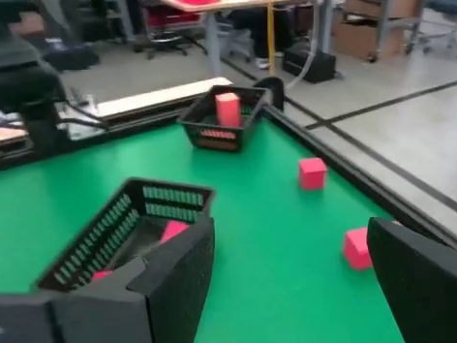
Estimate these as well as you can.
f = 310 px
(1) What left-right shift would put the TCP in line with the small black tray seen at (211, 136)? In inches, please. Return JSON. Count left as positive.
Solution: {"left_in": 3.5}
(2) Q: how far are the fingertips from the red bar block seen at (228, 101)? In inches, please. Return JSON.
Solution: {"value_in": 16.9}
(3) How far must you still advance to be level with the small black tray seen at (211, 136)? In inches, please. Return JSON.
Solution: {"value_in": 14.9}
